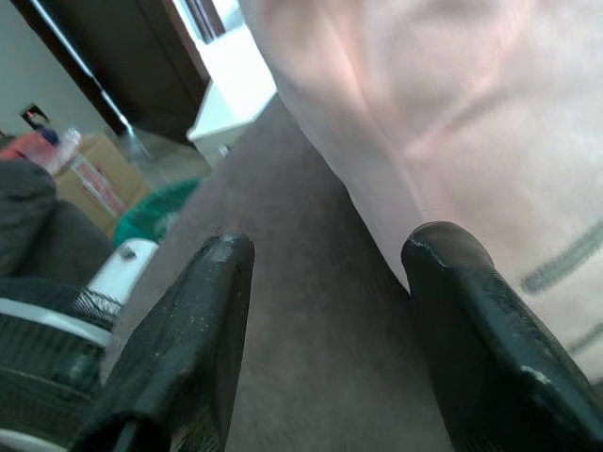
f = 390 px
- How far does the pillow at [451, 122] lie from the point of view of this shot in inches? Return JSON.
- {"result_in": 5.3}
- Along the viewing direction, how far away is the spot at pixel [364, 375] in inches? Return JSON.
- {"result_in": 9.8}
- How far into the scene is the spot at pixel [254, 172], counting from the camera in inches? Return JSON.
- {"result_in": 13.9}
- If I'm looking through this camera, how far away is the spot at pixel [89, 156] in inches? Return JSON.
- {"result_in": 35.8}
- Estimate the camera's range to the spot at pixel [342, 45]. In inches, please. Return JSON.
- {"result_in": 5.2}
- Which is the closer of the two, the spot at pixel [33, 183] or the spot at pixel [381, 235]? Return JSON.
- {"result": "spot at pixel [381, 235]"}
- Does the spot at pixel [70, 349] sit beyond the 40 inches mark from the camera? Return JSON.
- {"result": false}
